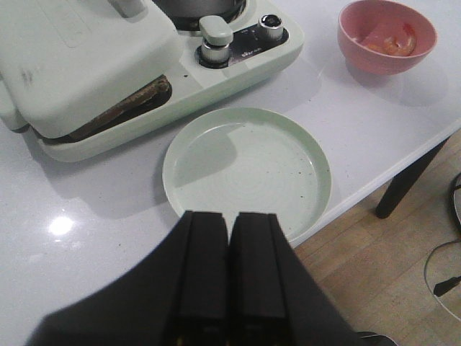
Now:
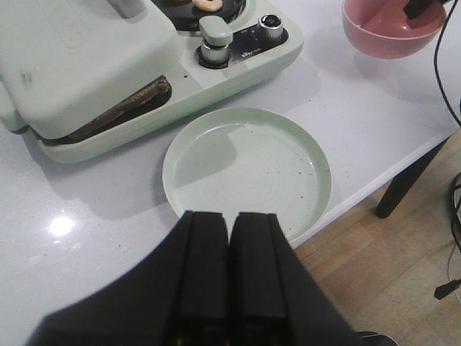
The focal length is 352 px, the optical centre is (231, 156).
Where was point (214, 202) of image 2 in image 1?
[214, 202]
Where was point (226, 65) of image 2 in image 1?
[226, 65]
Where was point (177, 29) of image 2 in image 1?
[177, 28]
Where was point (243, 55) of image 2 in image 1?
[243, 54]
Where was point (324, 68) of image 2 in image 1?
[324, 68]
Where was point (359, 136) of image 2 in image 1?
[359, 136]
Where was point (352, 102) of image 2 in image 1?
[352, 102]
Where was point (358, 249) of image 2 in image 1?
[357, 249]
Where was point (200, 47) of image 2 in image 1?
[200, 47]
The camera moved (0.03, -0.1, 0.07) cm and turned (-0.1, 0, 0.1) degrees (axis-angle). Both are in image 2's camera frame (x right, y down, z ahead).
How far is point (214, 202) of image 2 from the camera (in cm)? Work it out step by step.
Same point in image 1: (214, 202)
Lens distortion: small
Without the rotation = (214, 202) rotated by (0.1, 0, -0.1) degrees = (214, 201)
Shift in y = 201 − 202 = -1 px, too small to triangulate
Depth by eye ≈ 37.7 cm
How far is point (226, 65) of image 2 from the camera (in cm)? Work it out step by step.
Same point in image 1: (226, 65)
Lens distortion: small
Without the rotation = (226, 65) rotated by (0.1, 0, -0.1) degrees = (226, 64)
Shift in y = 64 − 65 = -1 px, too small to triangulate
Depth by eye ≈ 42.3 cm
